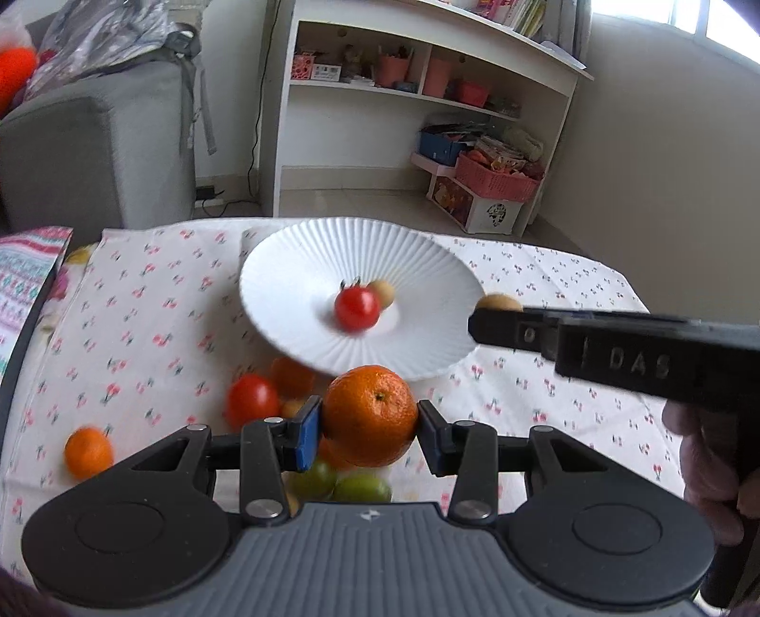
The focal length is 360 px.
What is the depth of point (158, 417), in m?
0.214
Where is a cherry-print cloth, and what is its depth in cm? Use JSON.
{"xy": [142, 294], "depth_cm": 29.5}
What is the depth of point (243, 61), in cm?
84.9
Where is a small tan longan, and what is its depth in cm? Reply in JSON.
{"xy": [382, 291], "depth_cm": 31.4}
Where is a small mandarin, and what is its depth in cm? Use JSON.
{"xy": [88, 450], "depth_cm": 15.7}
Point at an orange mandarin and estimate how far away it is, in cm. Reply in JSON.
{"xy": [371, 414], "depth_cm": 12.7}
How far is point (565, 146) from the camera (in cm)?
107.2
